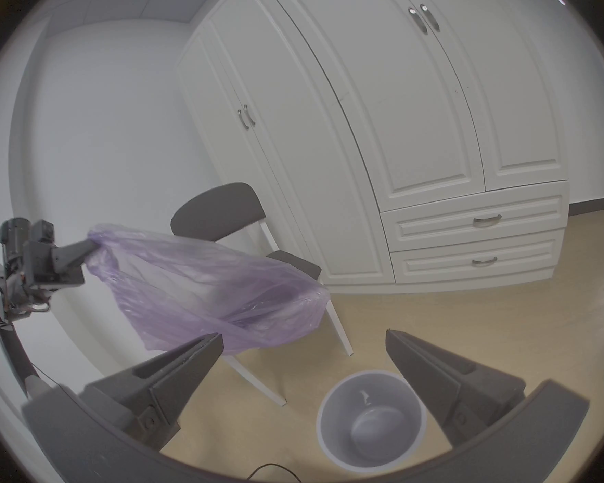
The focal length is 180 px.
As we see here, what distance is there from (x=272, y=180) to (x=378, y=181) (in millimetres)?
482

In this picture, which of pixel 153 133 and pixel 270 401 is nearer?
pixel 270 401

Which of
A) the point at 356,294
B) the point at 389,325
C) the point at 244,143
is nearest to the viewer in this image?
the point at 389,325

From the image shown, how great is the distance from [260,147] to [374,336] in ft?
3.212

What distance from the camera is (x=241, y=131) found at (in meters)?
0.757

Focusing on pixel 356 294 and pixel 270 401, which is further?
pixel 356 294

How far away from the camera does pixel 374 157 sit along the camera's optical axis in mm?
568

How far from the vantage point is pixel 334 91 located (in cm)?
50.5

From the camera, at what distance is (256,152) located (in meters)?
0.784

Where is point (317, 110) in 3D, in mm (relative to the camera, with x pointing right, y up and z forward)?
(56, 485, 568)

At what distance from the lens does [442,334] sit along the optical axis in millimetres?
515

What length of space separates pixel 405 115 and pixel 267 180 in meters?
0.644

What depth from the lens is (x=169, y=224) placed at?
2.896 feet

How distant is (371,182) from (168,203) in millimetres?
1062

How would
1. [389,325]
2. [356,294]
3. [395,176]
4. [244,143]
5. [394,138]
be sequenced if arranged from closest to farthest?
[394,138]
[395,176]
[389,325]
[244,143]
[356,294]

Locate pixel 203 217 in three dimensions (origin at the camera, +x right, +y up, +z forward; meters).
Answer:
(-0.400, 0.099, 0.665)

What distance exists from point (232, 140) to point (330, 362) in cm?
113.8

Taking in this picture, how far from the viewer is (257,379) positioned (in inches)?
18.17

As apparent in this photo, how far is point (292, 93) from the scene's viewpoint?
0.568m

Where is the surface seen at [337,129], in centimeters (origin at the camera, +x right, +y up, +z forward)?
(12.8, 40.4, 57.6)

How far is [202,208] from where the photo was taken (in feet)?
2.175

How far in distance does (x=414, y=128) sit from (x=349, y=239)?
0.507m

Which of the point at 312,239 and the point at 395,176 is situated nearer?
the point at 395,176
